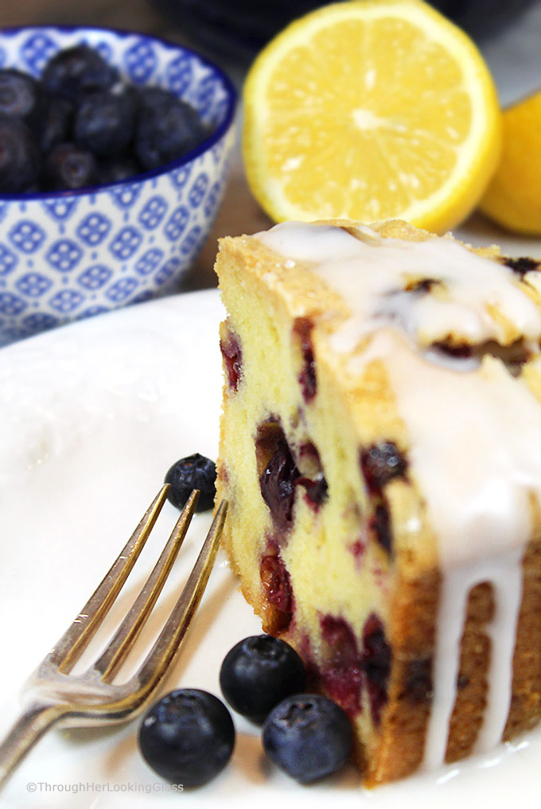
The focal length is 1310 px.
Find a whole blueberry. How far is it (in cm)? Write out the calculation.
Pixel: (188, 737)
Edge pixels: (167, 779), (208, 694)
Span in pixels = sqrt((208 - 167)^2 + (779 - 694)^2) = 94 px
Physical span ≈ 1.5 cm
Distance from the camera = focal length * physical span / span in pixels = 1310 * 1.5 / 94 = 20.9 cm
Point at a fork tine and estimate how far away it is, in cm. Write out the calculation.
Pixel: (145, 598)
Edge pixels: (102, 678), (197, 489)
Span in pixels = sqrt((197 - 102)^2 + (678 - 489)^2) = 212 px
Physical span ≈ 3.6 cm
Distance from the camera = focal length * physical span / span in pixels = 1310 * 3.6 / 212 = 22.2 cm
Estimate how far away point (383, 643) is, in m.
0.195
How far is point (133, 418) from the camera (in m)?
0.275
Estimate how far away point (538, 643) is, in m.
0.204
